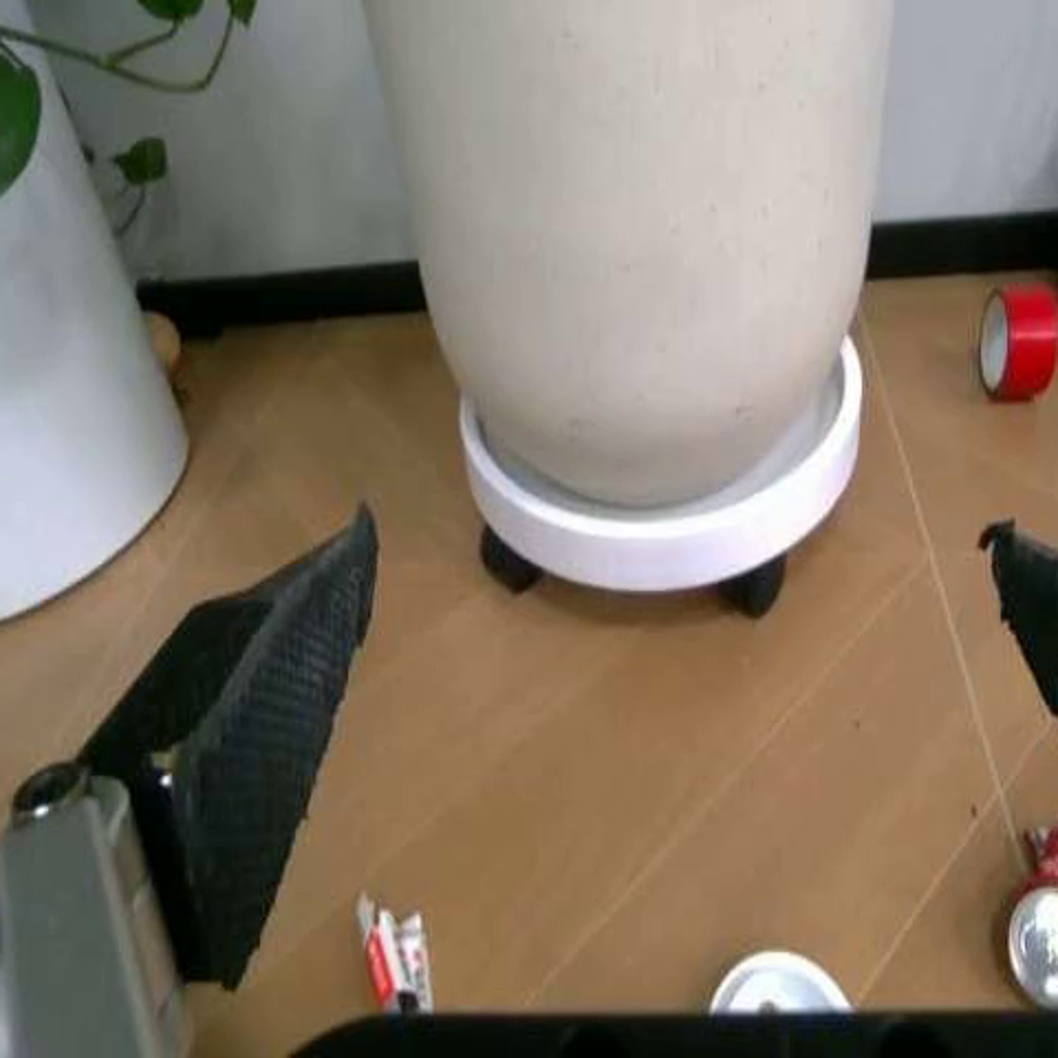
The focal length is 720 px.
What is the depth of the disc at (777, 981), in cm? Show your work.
Actual span ≈ 7.2 cm
Edges: (721, 981), (836, 981)
Span in pixels = 836 − 721 = 115 px
Distance from the camera = focal length × actual span / span in pixels = 720 × 7.2 / 115 = 45.1 cm
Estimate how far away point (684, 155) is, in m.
0.43
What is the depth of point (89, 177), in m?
0.77
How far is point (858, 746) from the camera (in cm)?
56.1
